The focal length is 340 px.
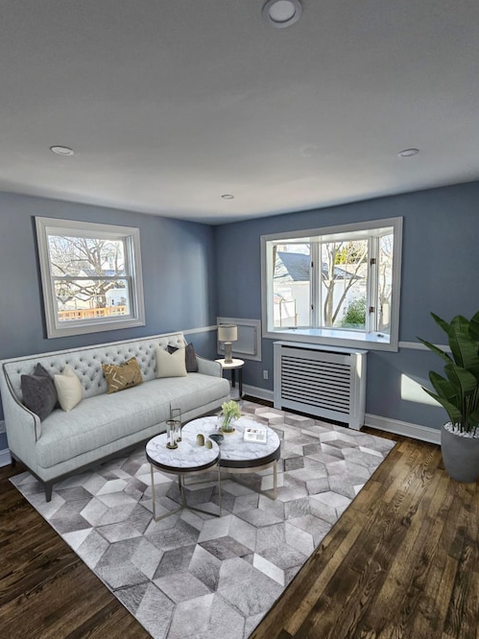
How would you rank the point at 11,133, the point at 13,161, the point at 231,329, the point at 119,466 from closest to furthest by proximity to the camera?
the point at 11,133, the point at 13,161, the point at 119,466, the point at 231,329

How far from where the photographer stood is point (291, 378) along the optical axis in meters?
4.22

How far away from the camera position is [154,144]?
2.10m

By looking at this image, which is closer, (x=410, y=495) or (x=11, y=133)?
(x=11, y=133)

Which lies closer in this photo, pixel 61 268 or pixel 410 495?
pixel 410 495

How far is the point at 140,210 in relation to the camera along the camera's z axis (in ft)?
13.1

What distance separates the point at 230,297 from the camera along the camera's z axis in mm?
5081

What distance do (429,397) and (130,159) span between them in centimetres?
345

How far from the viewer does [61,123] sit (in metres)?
1.80

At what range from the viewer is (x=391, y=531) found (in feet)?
7.40

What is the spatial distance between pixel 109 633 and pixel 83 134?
261 cm

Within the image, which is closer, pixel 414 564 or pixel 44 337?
pixel 414 564

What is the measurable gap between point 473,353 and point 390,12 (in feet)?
7.70

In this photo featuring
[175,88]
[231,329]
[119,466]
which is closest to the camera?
[175,88]

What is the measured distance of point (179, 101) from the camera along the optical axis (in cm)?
160

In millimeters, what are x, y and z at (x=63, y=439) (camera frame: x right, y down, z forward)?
(-1374, 944, 2656)

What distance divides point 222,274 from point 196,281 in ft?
1.48

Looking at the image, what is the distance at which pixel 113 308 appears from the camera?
4078 mm

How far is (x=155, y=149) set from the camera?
7.12 feet

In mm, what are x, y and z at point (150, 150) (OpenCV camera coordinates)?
(-573, -1088, 2185)

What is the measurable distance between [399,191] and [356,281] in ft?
3.81

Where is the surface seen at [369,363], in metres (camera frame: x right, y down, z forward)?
(1.46, 0.49, 3.79)

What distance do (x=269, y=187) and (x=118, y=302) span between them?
226 cm
